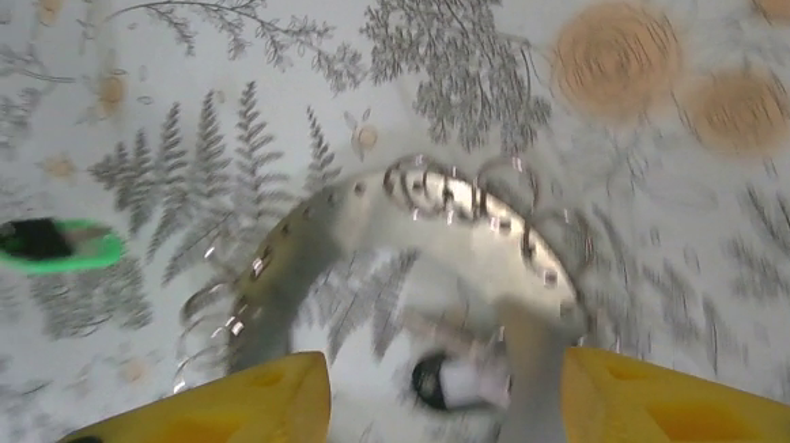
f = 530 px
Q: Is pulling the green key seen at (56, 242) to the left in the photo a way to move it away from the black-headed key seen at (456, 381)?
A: yes
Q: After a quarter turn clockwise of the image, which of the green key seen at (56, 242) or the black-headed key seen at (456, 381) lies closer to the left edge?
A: the black-headed key
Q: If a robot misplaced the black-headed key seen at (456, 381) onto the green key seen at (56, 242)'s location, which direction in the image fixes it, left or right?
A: right
